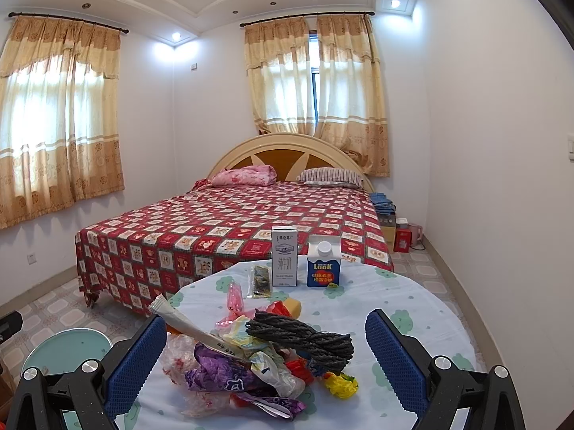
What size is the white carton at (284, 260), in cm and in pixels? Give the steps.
Physical size ≈ 13.7 cm
Endpoints: (284, 226), (284, 286)
Size in pixels = 286 − 226 = 60 px
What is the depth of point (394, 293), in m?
0.468
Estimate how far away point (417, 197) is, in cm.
228.2
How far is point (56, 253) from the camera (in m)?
1.686
